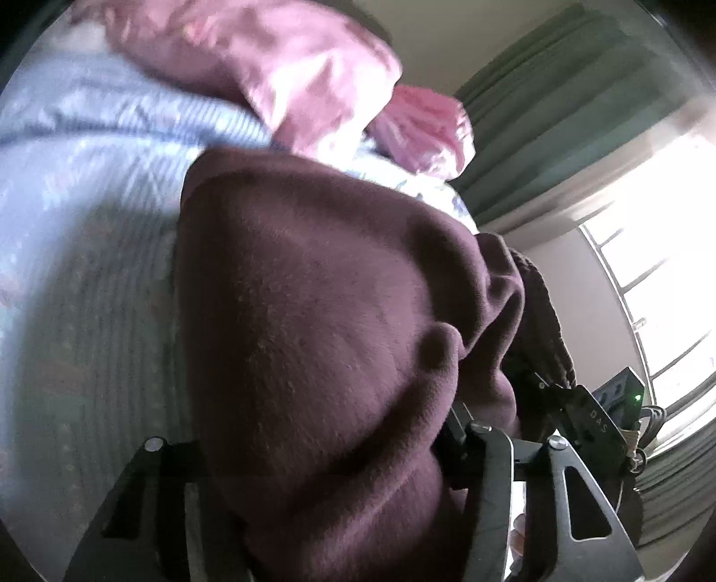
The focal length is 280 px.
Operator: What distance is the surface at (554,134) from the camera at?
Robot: 1004 mm.
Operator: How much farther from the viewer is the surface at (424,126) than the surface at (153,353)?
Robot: By about 354 mm.
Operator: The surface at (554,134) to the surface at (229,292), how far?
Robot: Looks like 1756 mm.
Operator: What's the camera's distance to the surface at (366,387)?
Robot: I'd say 71 mm.
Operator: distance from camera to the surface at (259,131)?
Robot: It's about 217 mm away.
